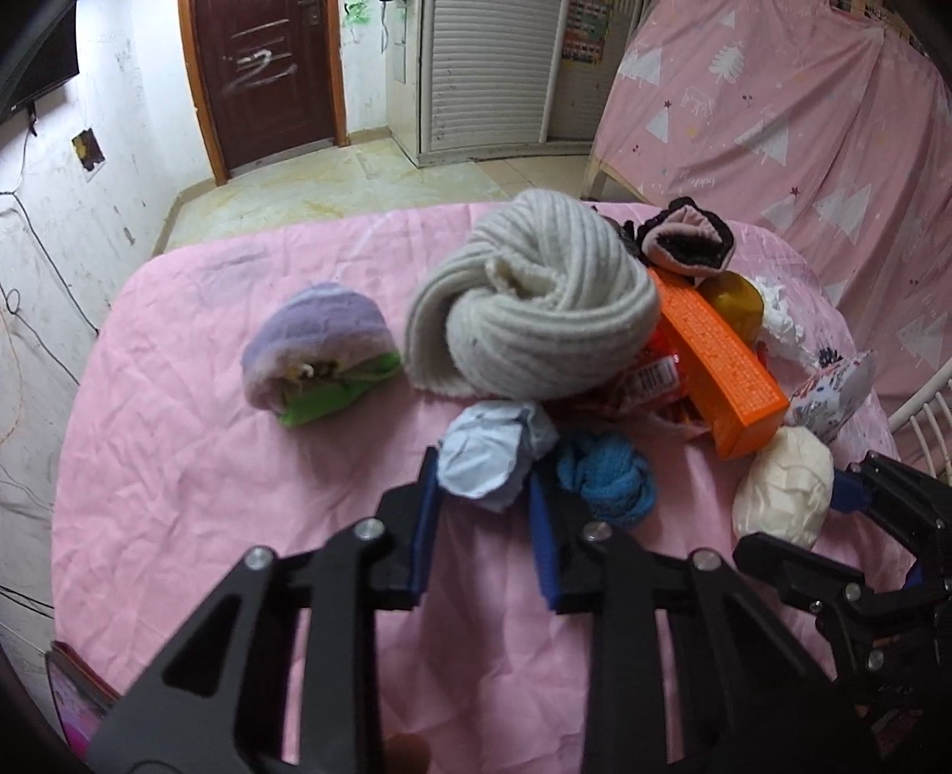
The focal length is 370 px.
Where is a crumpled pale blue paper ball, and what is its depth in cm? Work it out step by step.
Location: (490, 452)
Edge pixels: (456, 497), (526, 402)
Size in the image = √((526 - 456)² + (497 - 402)²) = 118 px
True size ≈ 3.4 cm
Distance from the camera = focal length × true size / size in the image = 370 × 3.4 / 118 = 10.7 cm
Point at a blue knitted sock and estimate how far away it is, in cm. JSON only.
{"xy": [606, 476], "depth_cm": 10.3}
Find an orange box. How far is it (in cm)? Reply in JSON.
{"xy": [720, 363], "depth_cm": 11.1}
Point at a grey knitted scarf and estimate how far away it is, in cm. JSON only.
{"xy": [535, 315], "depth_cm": 9.0}
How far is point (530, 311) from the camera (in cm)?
9.0
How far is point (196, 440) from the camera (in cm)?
11.7
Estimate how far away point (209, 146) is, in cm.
138.3
